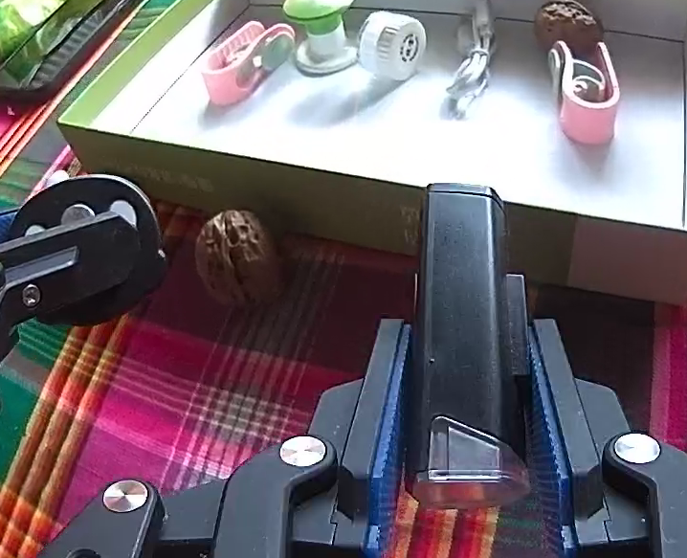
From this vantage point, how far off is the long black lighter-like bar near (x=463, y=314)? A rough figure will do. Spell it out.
eleven centimetres
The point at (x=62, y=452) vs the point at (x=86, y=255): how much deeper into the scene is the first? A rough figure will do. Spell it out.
four centimetres
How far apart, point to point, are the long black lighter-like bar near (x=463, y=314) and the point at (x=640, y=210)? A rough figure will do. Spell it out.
eleven centimetres
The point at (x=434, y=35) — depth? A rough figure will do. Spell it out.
twenty-five centimetres
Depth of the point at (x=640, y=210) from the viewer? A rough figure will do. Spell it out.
eighteen centimetres
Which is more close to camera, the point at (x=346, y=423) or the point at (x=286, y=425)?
the point at (x=346, y=423)
